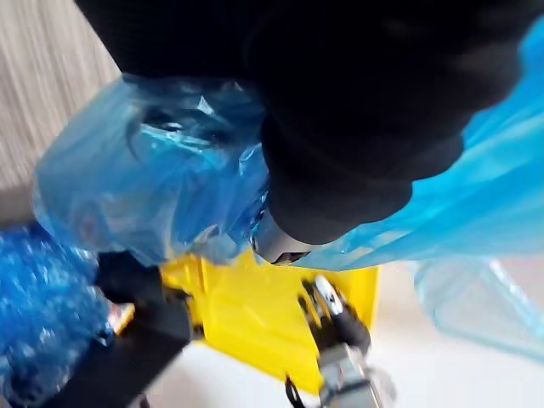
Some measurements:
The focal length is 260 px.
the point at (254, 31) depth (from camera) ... 6.1 cm
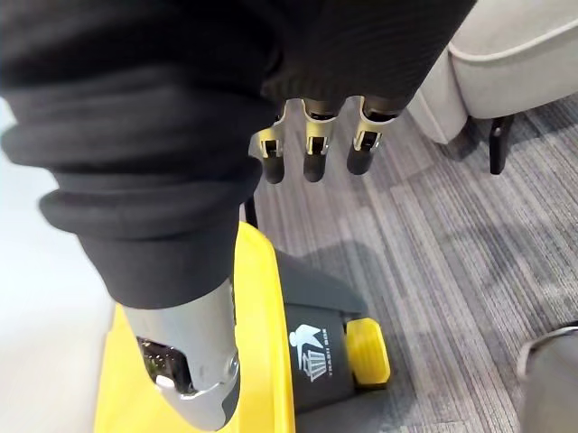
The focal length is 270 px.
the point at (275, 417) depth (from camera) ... 23.2 cm
